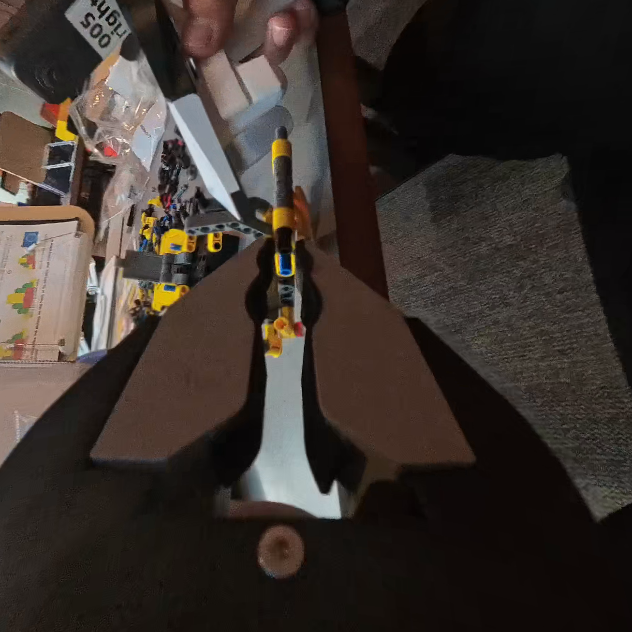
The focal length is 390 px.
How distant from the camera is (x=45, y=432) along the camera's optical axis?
67mm

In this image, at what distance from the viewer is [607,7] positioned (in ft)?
0.660

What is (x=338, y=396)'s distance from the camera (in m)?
0.078

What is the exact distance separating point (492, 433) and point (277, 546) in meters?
0.042

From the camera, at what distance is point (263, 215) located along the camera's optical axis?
8.09 inches

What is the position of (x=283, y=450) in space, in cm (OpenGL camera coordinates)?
(-1.9, -7.0, -21.5)

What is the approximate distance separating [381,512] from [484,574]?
0.014 m

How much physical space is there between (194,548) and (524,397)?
0.851 meters

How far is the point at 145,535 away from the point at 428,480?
1.67 inches

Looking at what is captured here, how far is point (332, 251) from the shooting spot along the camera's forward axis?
196 mm

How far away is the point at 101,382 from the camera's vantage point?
0.250 feet

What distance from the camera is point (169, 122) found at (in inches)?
19.79

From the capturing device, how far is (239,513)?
0.172 metres

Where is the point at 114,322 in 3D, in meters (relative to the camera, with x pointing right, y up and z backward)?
(-0.352, -0.009, -0.652)

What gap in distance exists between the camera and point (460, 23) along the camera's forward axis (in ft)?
0.908

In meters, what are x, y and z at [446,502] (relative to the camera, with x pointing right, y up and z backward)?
(0.019, -0.028, -0.064)

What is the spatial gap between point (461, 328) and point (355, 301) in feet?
2.816
